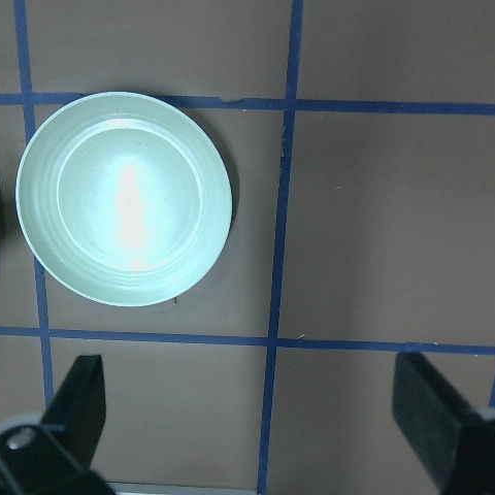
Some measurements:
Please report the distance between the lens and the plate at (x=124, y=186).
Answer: 45.3 centimeters.
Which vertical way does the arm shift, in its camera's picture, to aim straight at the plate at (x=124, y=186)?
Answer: Up.
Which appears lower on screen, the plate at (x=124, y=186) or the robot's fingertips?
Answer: The robot's fingertips.
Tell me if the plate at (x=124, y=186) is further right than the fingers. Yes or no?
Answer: No.
